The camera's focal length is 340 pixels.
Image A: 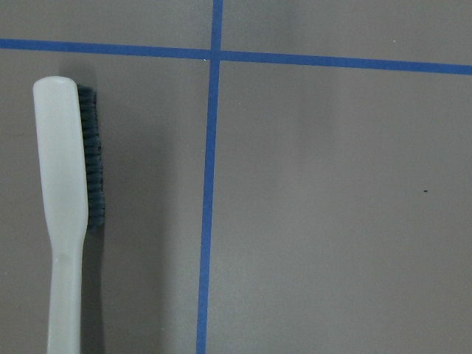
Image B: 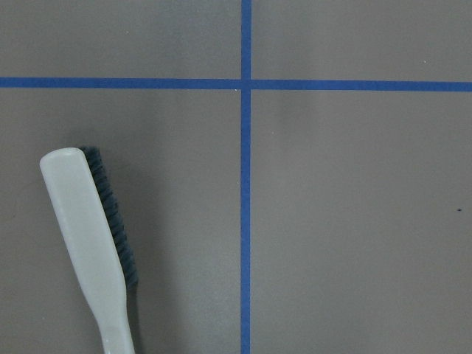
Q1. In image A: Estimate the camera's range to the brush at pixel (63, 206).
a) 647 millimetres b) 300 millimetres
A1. b)

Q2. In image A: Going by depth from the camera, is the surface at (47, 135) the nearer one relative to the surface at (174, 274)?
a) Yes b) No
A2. a)

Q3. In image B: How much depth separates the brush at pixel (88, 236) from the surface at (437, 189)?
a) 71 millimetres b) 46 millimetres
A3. a)

